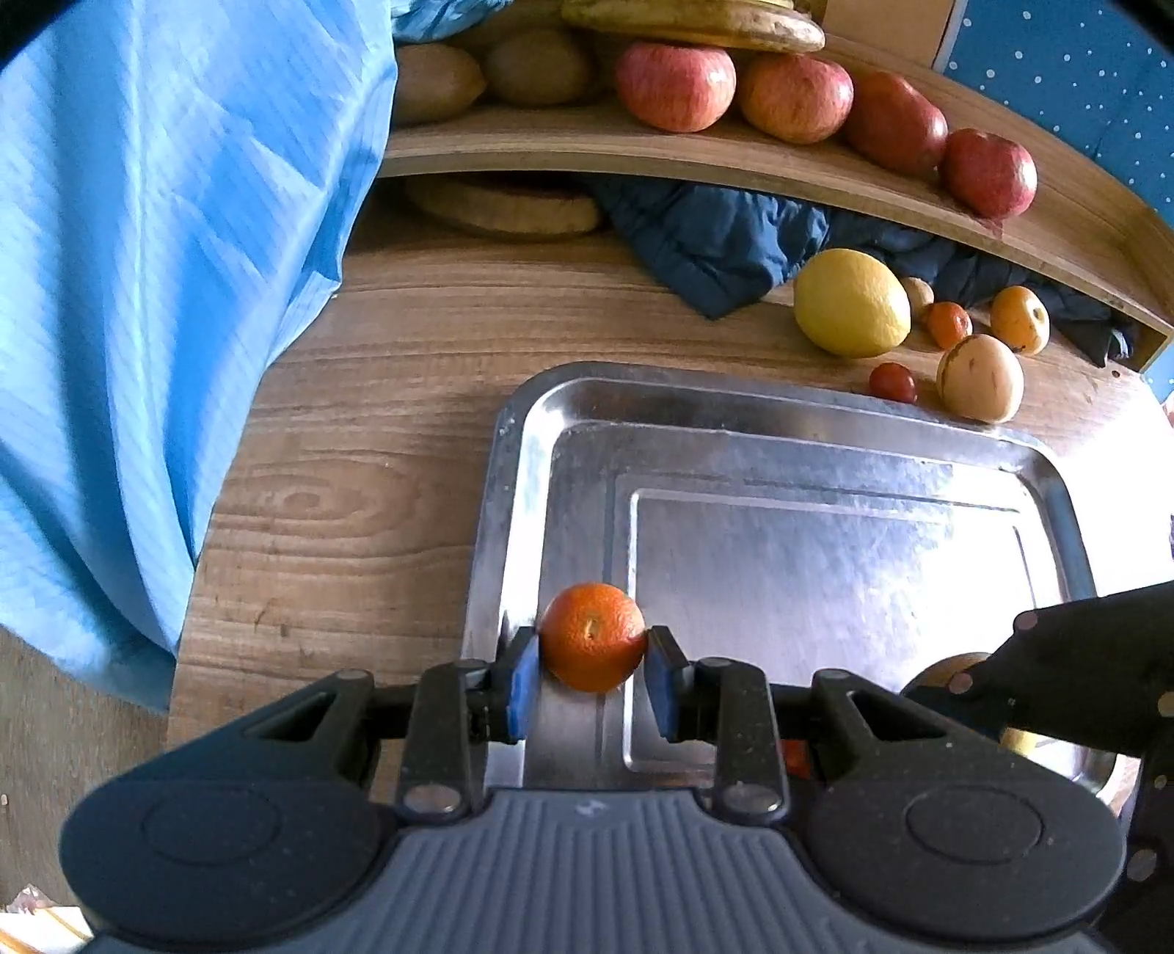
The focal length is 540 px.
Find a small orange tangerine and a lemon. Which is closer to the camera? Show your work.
Small orange tangerine: pixel (593, 637), depth ≈ 14.5 cm
Lemon: pixel (851, 313), depth ≈ 22.2 cm
Compare the depths: 14.5 < 22.2
Closer to the camera: small orange tangerine
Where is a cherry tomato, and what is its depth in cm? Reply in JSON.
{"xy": [892, 381], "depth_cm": 23.0}
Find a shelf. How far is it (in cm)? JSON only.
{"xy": [734, 156], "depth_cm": 23.1}
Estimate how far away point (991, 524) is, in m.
0.216
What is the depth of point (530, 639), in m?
0.136
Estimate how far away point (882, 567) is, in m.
0.203
